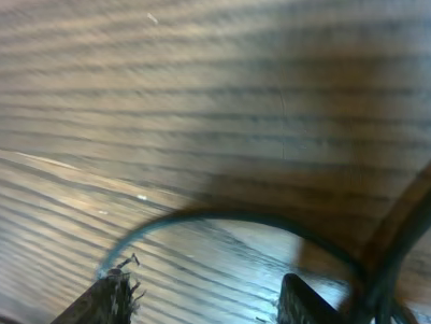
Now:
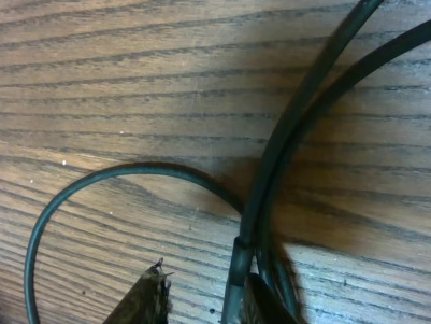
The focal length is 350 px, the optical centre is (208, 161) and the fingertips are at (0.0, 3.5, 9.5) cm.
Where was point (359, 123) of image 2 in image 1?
out of view
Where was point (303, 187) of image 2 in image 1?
out of view
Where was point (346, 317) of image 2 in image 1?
out of view
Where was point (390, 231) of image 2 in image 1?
out of view
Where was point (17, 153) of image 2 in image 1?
[90, 181]
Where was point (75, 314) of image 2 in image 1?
out of view
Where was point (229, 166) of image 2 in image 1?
[340, 223]
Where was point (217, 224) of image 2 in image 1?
[316, 283]
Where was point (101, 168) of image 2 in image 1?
[185, 208]
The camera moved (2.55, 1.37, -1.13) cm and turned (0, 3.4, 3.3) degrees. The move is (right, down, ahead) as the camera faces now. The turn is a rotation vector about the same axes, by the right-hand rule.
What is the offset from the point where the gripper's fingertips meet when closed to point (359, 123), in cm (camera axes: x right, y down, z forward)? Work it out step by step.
Match in image 1: out of view, so can't triangulate
Estimated depth ≈ 9.6 cm
Right of the camera = (x − centre x) × depth ÷ focal length = (359 − 208) × 9.6 ÷ 350 = 4.1 cm
Down from the camera = (y − centre y) × depth ÷ focal length = (123 − 161) × 9.6 ÷ 350 = -1.0 cm
Offset = (right, down, depth) − fingertips = (4.1, -1.0, 9.6) − (0.0, 3.5, 9.5) = (4.1, -4.5, 0.1) cm
Between the fingers? no
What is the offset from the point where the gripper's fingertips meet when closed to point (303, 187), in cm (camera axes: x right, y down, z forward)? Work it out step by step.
Match in image 1: out of view, so can't triangulate
Estimated depth ≈ 10.4 cm
Right of the camera = (x − centre x) × depth ÷ focal length = (303 − 208) × 10.4 ÷ 350 = 2.8 cm
Down from the camera = (y − centre y) × depth ÷ focal length = (187 − 161) × 10.4 ÷ 350 = 0.8 cm
Offset = (right, down, depth) − fingertips = (2.8, 0.8, 10.4) − (0.0, 3.5, 9.5) = (2.8, -2.7, 0.9) cm
Between the fingers? no
